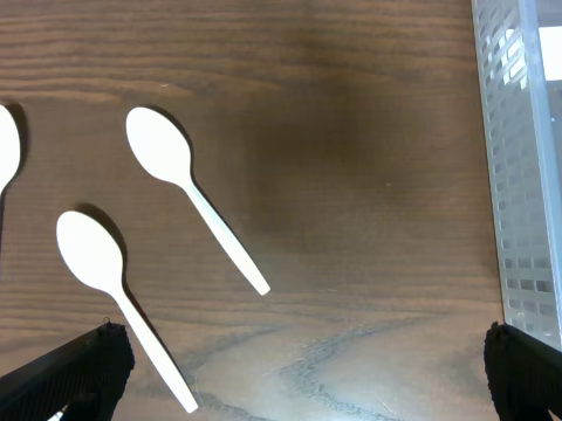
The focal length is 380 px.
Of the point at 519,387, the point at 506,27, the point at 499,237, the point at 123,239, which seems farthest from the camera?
the point at 123,239

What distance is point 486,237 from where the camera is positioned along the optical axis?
27.2 centimetres

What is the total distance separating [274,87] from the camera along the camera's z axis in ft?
0.99

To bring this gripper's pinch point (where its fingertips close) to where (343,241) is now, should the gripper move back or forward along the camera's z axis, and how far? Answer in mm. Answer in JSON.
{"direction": "forward", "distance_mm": 186}

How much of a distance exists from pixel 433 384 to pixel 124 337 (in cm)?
23.7

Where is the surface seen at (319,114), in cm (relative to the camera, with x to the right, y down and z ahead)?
(3.0, -7.6, 29.7)

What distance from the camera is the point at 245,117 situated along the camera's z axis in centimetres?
30.2

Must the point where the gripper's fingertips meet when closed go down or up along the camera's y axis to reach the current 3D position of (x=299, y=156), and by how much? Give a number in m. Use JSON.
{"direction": "up", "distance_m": 0.076}

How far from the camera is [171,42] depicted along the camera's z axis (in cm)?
31.7

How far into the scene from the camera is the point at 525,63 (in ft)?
0.68

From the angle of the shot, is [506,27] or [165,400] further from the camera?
[165,400]

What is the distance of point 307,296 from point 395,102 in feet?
0.54

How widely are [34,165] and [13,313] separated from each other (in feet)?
0.38

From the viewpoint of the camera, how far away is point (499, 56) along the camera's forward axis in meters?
0.25

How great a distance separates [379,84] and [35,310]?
0.32 meters

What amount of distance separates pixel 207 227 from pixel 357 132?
0.14 m

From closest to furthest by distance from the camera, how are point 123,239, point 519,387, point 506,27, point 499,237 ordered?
point 519,387 < point 506,27 < point 499,237 < point 123,239

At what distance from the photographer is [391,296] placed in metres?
0.27

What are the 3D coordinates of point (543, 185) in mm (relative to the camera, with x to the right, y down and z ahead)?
(140, -13, 194)

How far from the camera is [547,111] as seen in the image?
0.20 metres

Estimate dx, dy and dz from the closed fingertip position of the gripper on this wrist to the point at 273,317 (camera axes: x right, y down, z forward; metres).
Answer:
(-0.010, 0.044, 0.182)

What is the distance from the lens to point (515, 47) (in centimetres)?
22.0

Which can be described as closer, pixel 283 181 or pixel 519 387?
pixel 519 387

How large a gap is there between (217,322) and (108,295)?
8.5 cm

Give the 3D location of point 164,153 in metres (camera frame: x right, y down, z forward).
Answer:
(-0.089, -0.044, 0.299)

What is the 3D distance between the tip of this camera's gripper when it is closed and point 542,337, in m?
0.19
